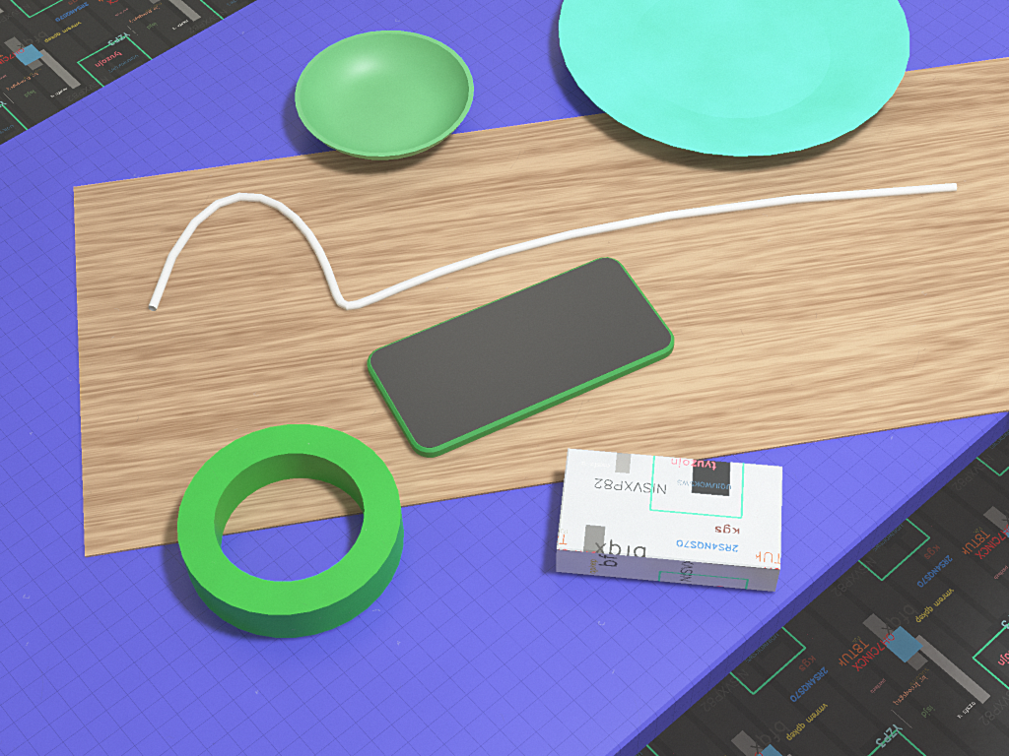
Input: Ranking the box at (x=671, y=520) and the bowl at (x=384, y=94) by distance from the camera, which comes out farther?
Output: the bowl
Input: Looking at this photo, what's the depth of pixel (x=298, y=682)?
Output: about 32 inches
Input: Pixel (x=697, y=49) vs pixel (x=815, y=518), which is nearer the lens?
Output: pixel (x=815, y=518)
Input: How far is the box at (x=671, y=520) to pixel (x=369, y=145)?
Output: about 13 inches
